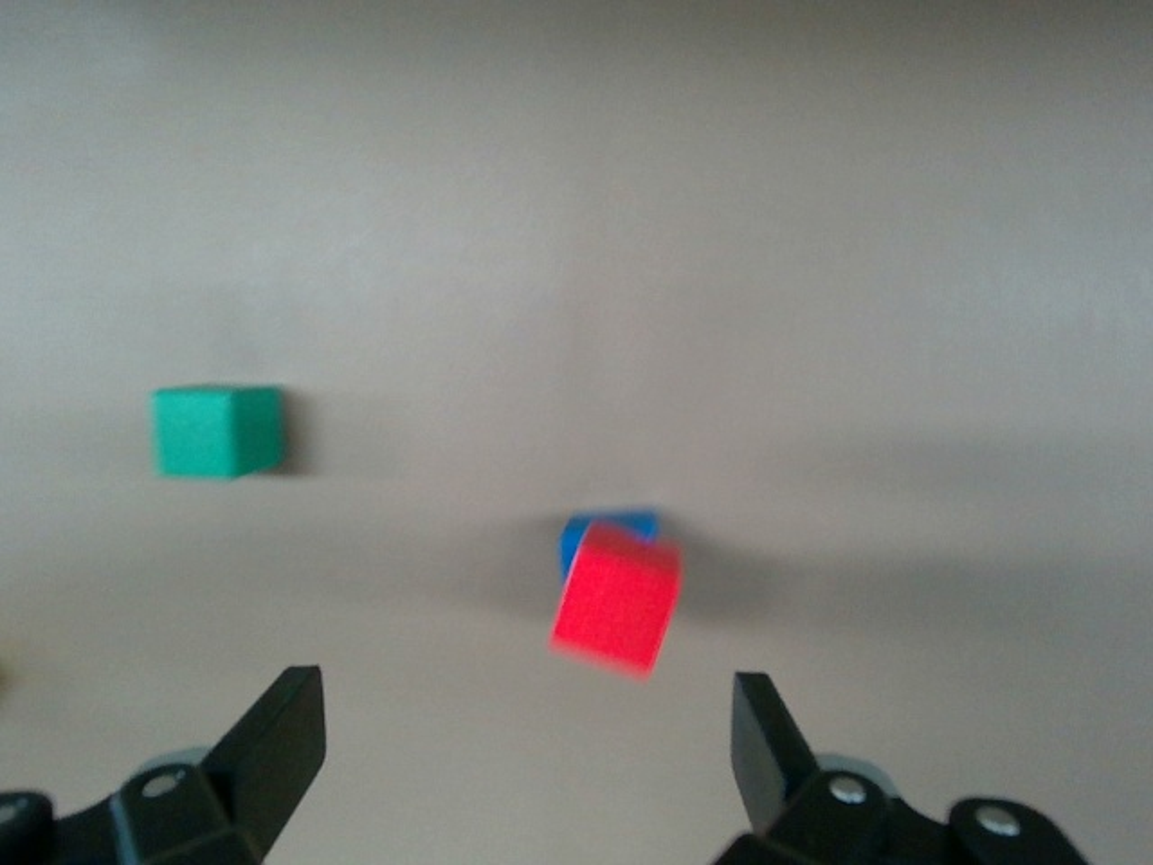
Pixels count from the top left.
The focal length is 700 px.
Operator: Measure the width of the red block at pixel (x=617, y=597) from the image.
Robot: 51 millimeters
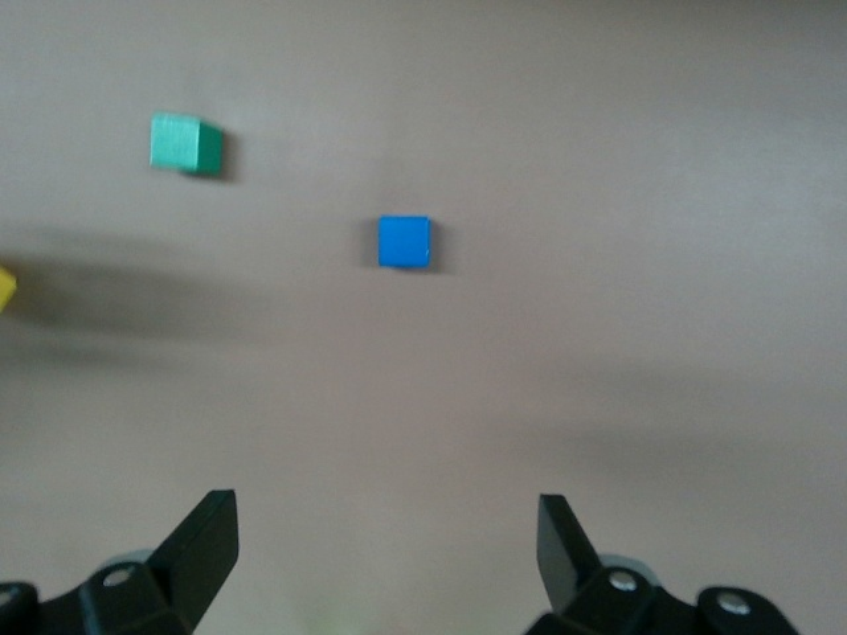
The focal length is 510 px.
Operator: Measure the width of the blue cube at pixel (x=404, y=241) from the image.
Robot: 54 millimeters
